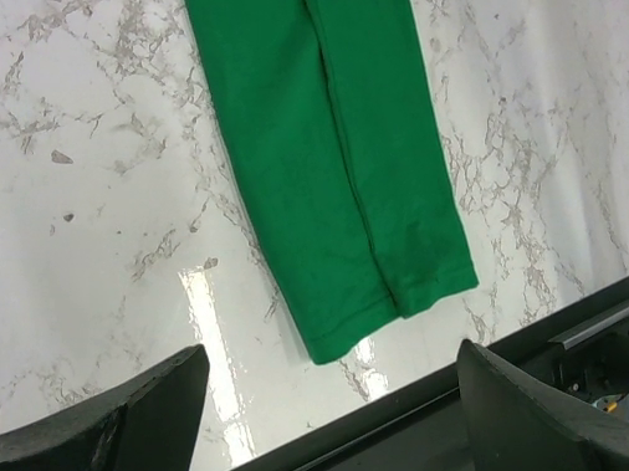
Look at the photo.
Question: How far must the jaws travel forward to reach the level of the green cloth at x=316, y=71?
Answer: About 10.4 in.

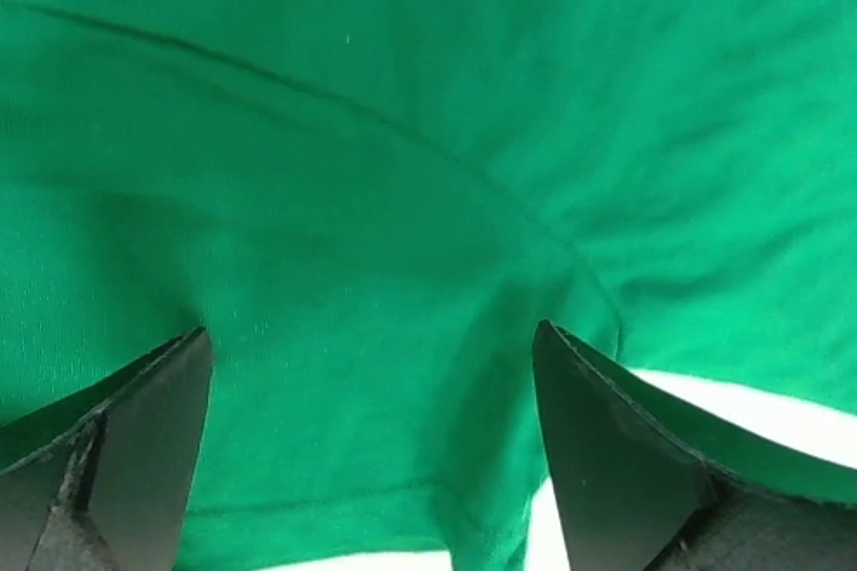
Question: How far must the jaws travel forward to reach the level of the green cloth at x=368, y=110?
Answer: About 1.1 in.

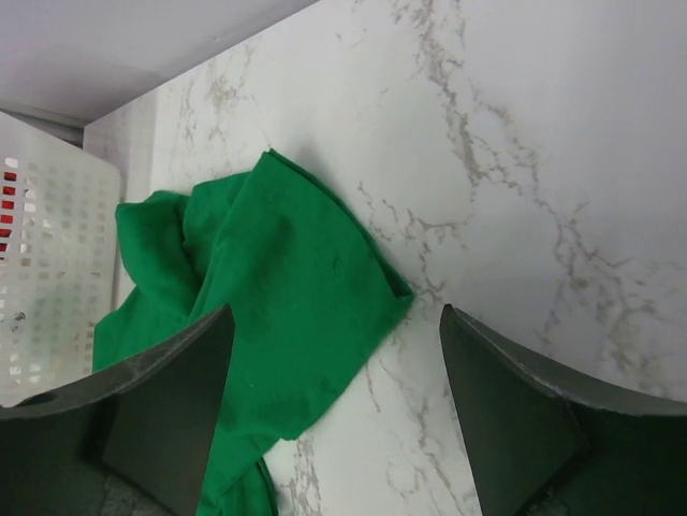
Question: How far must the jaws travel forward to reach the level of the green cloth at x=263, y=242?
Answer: About 2.2 in.

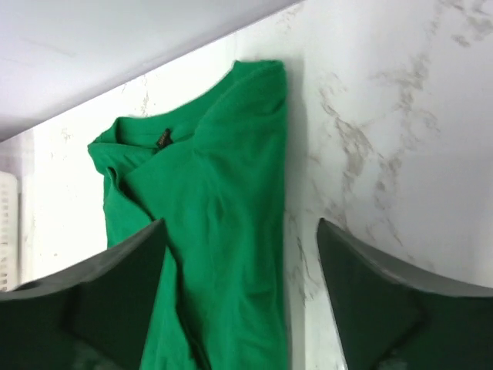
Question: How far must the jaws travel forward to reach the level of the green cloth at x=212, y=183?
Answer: About 1.3 in.

